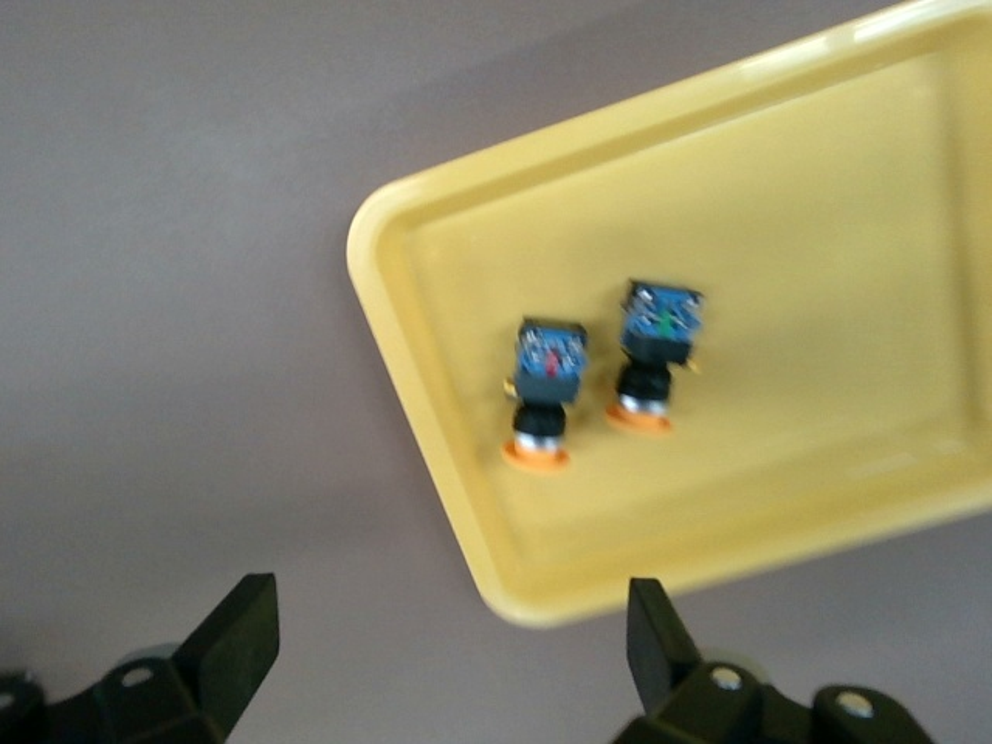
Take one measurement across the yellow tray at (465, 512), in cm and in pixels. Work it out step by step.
Actual size ≈ 26.8 cm
Opposite edges: (654, 91), (815, 552)
Size in the image = √((815 - 654)² + (552 - 91)²) = 488 px
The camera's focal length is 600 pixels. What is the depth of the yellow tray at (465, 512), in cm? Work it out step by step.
Depth = focal length × actual size / size in the image = 600 × 26.8 / 488 = 33.0 cm
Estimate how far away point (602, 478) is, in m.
0.364
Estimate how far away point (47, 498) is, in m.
0.373
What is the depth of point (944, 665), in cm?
40.2
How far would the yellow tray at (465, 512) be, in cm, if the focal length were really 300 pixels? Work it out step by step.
Depth = focal length × actual size / size in the image = 300 × 26.8 / 488 = 16.5 cm
